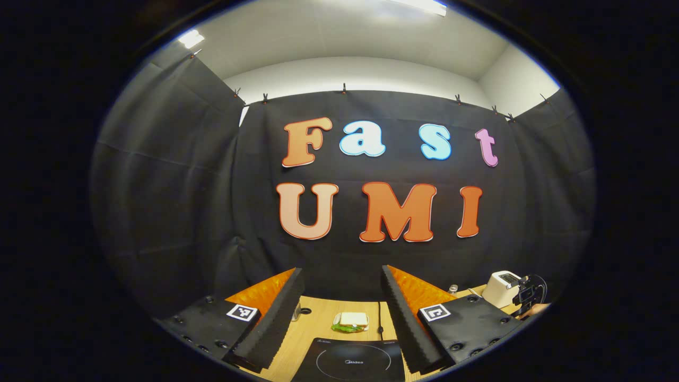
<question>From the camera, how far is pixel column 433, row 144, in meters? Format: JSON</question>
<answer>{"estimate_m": 0.557}</answer>
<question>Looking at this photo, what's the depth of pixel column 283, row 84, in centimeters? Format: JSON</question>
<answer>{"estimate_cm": 100.8}</answer>
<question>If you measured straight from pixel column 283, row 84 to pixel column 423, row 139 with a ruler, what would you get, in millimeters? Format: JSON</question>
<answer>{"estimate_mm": 1146}</answer>
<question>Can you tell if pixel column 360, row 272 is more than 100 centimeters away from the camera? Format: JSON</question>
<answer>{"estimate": false}</answer>
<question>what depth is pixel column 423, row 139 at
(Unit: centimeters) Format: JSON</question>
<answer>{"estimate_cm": 56.6}</answer>
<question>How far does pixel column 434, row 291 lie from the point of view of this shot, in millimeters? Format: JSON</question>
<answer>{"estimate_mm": 81}</answer>
